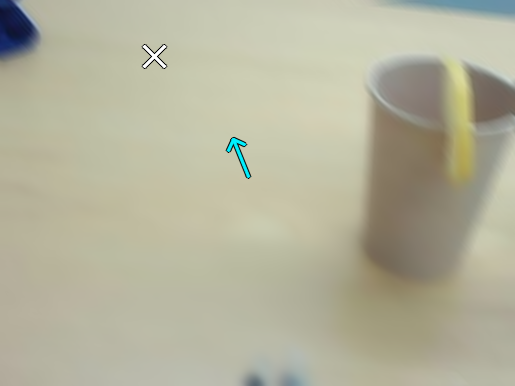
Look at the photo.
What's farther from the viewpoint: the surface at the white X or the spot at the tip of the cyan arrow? the surface at the white X
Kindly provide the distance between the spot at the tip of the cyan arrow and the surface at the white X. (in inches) 5.1 inches
